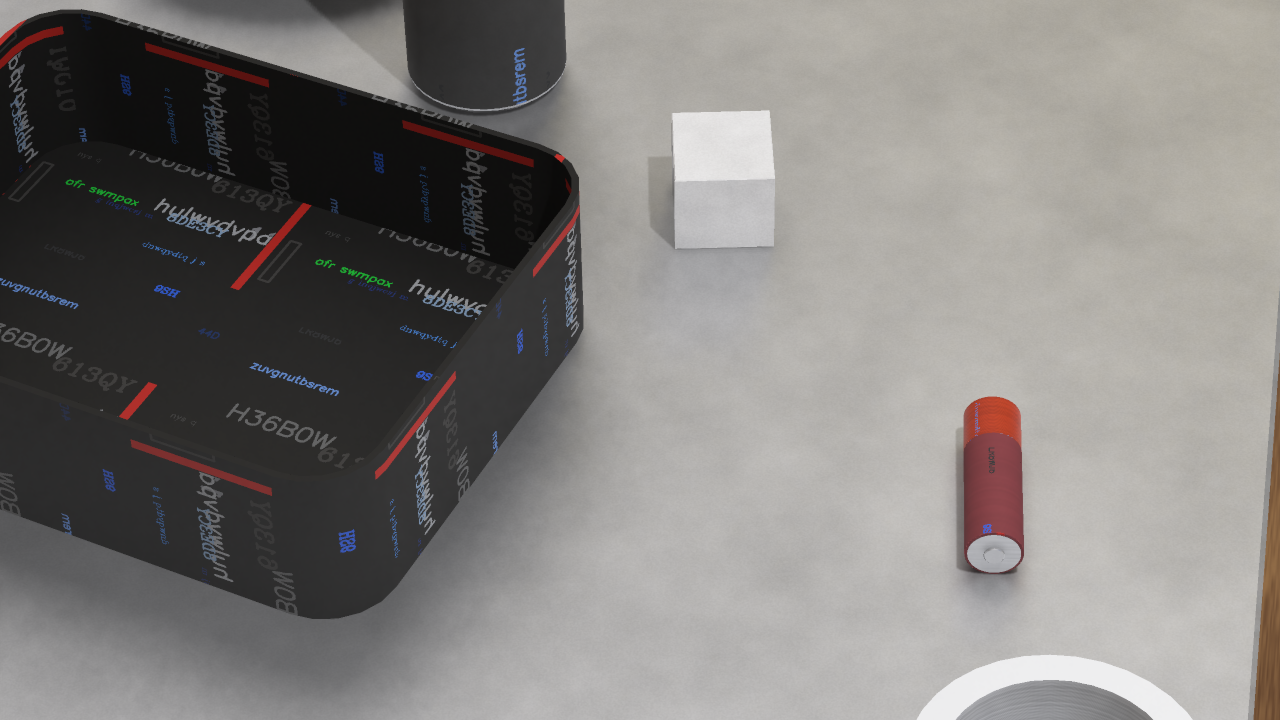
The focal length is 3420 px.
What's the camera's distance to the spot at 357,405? That's 1.27 m.
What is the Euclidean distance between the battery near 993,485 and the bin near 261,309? About 0.30 m.
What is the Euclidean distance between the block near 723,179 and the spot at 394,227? About 0.13 m.
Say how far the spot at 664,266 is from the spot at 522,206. Just about 0.07 m.
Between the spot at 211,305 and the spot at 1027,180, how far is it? Close to 0.33 m.
